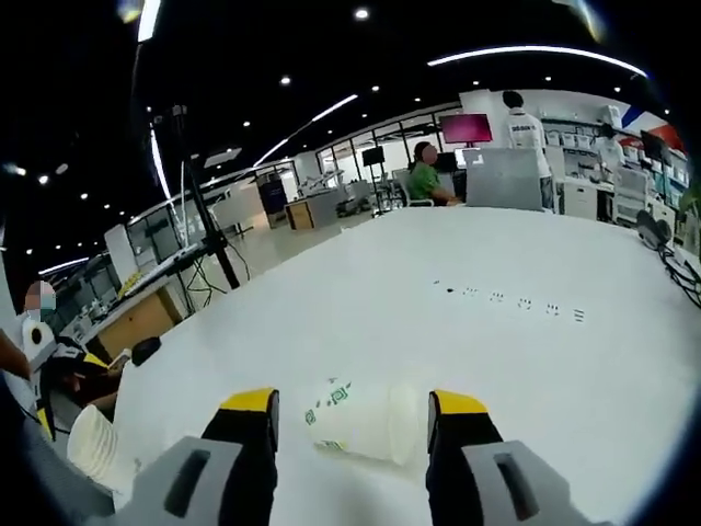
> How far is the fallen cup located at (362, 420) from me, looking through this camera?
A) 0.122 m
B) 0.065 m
A
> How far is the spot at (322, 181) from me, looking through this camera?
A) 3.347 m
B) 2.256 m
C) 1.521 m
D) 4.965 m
D
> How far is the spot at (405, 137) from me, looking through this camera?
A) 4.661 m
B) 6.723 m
A
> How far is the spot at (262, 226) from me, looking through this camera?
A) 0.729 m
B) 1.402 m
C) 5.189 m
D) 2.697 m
C
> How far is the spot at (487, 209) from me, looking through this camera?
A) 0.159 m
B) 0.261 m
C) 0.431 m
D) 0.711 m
D
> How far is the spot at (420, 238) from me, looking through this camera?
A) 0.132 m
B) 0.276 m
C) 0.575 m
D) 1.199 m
C
